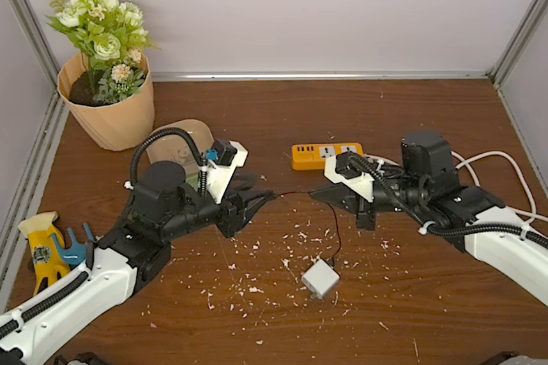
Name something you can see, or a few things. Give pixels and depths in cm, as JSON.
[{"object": "white USB charger adapter", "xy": [320, 279], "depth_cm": 86.6}, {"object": "white power strip cord", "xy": [463, 164], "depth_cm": 104.8}, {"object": "artificial green white flowers", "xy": [112, 37], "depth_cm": 92.7}, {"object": "peach flower pot", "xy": [127, 125], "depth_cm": 98.8}]
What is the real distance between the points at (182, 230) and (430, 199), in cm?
35.7
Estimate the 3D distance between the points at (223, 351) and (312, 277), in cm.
20.5
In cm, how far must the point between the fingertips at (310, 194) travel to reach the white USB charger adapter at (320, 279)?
20.2
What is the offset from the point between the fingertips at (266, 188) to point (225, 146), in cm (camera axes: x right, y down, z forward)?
-6.4, -7.7, -10.1
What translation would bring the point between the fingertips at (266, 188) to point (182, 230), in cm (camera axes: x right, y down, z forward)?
-12.6, 4.8, -9.1
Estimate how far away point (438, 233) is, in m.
0.616
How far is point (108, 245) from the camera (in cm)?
60.8
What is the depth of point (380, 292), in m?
0.875
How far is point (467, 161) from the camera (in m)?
1.050
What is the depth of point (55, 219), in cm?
97.0
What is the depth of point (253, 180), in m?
0.776
